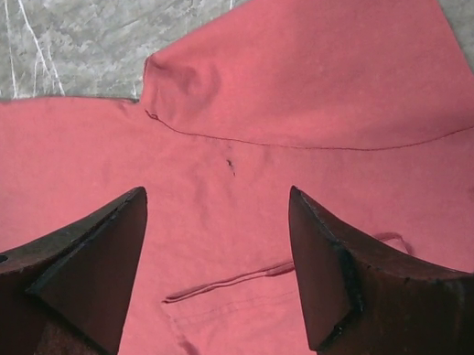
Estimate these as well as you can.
the cloth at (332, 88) side-to-side offset relative to the gripper (inches; use signs: + is right)	+2.8
the cloth distance along gripper axis (inches)	4.0
